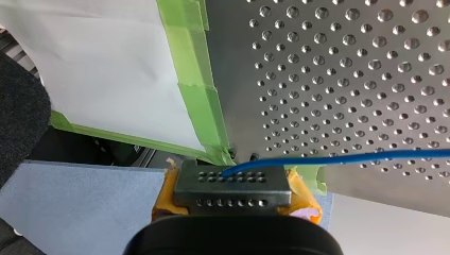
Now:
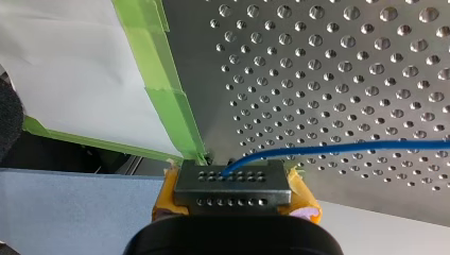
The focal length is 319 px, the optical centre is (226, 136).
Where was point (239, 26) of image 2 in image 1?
[277, 25]
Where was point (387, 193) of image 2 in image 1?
[403, 187]
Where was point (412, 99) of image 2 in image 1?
[435, 96]
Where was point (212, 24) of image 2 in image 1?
[251, 24]
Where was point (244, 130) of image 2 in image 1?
[270, 124]
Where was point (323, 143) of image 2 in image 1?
[347, 138]
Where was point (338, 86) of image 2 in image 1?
[366, 83]
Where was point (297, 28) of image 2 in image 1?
[333, 28]
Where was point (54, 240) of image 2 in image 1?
[72, 232]
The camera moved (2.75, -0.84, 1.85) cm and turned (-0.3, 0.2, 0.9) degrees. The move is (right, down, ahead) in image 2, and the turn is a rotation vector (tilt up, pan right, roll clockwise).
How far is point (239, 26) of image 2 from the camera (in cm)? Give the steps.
In image 1: (277, 25)
Lens distortion: small
Without the rotation = (277, 25) rotated by (0.3, -0.2, -0.9) degrees = (274, 22)
Shift in x = 274 - 239 = 35 px
Pixels from centre = 274 - 226 = 48 px
Depth = (focal length · move right - pixels from centre · move ahead) / shift = (319 · 2.75 - 48 · 1.85) / 35 = (877.25 - 88.8) / 35 = 788.45 / 35 = 22.5 cm
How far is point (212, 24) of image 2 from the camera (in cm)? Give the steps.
In image 1: (251, 24)
Lens distortion: small
Without the rotation = (251, 24) rotated by (0.3, -0.2, -0.9) degrees = (248, 22)
Shift in x = 248 - 212 = 36 px
Pixels from centre = 248 - 226 = 22 px
Depth = (focal length · move right - pixels from centre · move ahead) / shift = (319 · 2.75 - 22 · 1.85) / 36 = (877.25 - 40.7) / 36 = 836.55 / 36 = 23.2 cm
